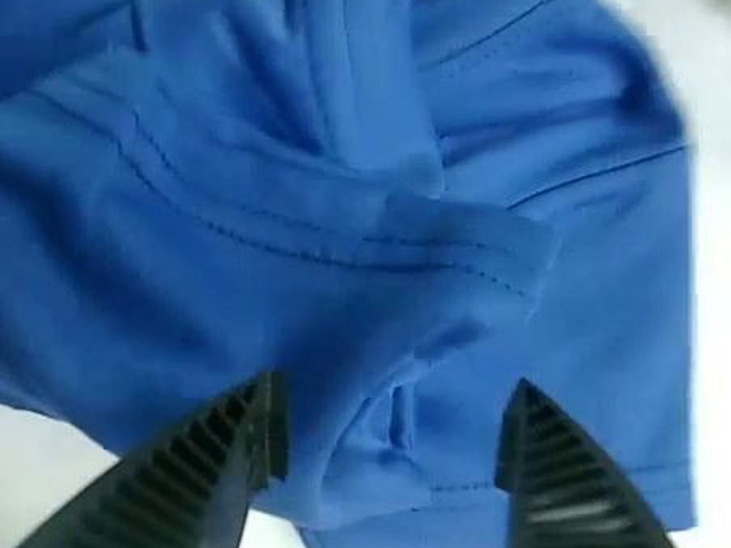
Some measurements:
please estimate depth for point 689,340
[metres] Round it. 0.19 m
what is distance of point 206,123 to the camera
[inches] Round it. 6 in
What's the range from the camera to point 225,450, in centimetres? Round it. 11 cm
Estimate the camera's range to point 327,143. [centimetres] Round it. 15 cm
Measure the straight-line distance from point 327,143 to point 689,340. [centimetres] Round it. 11 cm
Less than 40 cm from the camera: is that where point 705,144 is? yes
